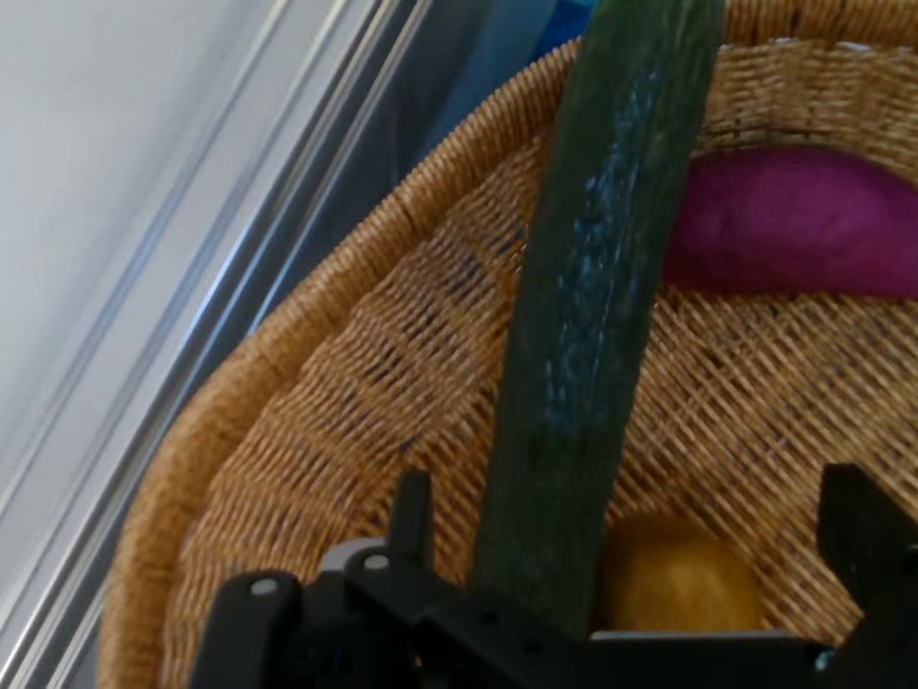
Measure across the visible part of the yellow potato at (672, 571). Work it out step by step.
Actual size ≈ 4.7 cm
Endpoints: (602, 570), (754, 574)
Apparent size = √((754 − 602)² + (574 − 570)²) = 152 px
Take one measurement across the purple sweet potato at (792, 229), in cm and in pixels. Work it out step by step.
Actual size ≈ 4.5 cm
Endpoints: (790, 290), (795, 146)
Apparent size = √((795 − 790)² + (290 − 146)²) = 144 px
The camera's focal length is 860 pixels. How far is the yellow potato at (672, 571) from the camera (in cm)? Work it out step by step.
Distance from the camera = focal length × actual size / apparent size = 860 × 4.7 / 152 = 26.6 cm
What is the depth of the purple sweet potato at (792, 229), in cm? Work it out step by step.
Distance from the camera = focal length × actual size / apparent size = 860 × 4.5 / 144 = 26.9 cm
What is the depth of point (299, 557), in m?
0.317
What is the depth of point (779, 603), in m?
0.286
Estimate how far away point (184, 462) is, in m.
0.284
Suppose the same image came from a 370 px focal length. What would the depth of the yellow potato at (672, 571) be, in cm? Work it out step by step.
Distance from the camera = focal length × actual size / apparent size = 370 × 4.7 / 152 = 11.4 cm
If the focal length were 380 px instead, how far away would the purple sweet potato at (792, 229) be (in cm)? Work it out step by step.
Distance from the camera = focal length × actual size / apparent size = 380 × 4.5 / 144 = 11.9 cm
